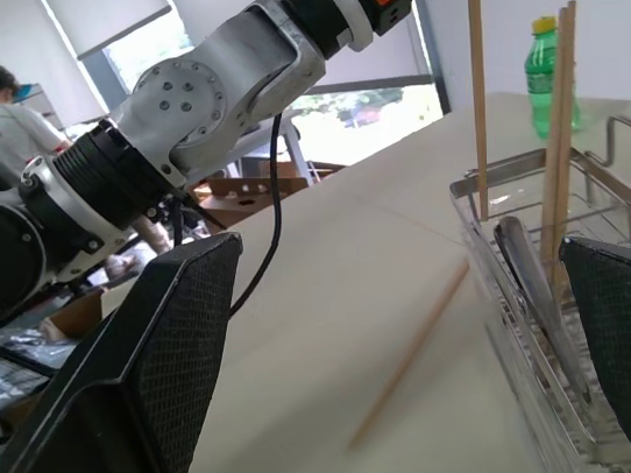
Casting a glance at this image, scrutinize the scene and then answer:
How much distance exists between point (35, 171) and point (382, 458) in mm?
280

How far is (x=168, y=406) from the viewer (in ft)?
0.218

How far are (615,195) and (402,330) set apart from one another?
217mm

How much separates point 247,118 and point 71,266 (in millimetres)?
135

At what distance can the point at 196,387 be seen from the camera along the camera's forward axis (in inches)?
2.95

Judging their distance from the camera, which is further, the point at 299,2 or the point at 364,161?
the point at 364,161

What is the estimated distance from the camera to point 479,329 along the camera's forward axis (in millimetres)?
380

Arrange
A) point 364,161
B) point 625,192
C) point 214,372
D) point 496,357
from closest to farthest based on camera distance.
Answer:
point 214,372, point 625,192, point 496,357, point 364,161

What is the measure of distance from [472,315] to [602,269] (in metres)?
0.329

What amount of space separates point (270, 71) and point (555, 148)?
0.595 feet

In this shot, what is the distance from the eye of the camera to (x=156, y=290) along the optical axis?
7.1cm

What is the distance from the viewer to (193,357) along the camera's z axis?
0.245 ft

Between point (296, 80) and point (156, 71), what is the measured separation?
0.260 ft

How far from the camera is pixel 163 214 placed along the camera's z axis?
0.290 meters

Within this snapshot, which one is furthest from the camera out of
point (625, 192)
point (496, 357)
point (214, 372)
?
point (496, 357)

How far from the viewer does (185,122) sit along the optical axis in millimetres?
258

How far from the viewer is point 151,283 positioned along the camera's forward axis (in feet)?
0.240

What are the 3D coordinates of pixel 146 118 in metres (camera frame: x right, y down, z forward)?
(-0.093, -0.065, 0.256)

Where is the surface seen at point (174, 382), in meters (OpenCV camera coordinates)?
(-0.020, 0.021, 0.068)

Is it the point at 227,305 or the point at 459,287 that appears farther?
the point at 459,287

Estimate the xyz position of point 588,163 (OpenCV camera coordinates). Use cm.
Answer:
(16.4, -4.4, 26.8)

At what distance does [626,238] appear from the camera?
0.251m

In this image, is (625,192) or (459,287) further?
(459,287)
